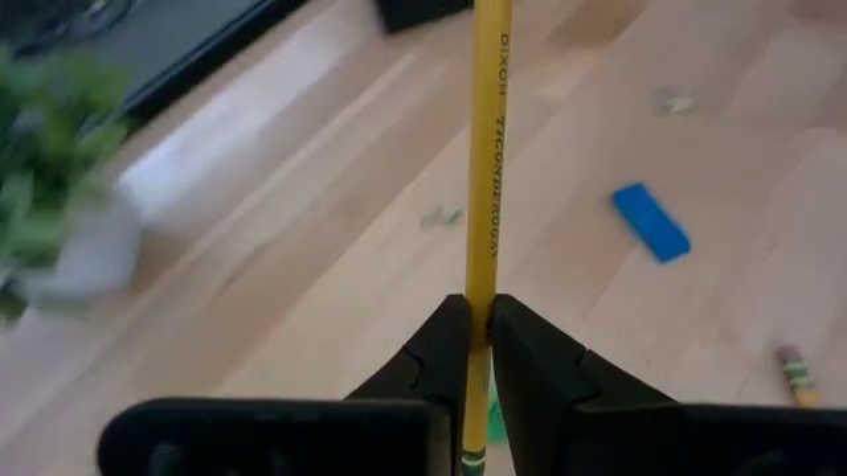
Q: What is the distance between the camera and the blue eraser seen at column 651, row 224? Use centimetres.
A: 26 cm
Q: Looking at this picture, how long is the blue eraser seen at column 651, row 224? Use centimetres.
A: 5 cm
Q: Distance between the blue eraser seen at column 651, row 224 and the pencil seen at column 489, row 159 please
Use centimetres.
A: 20 cm
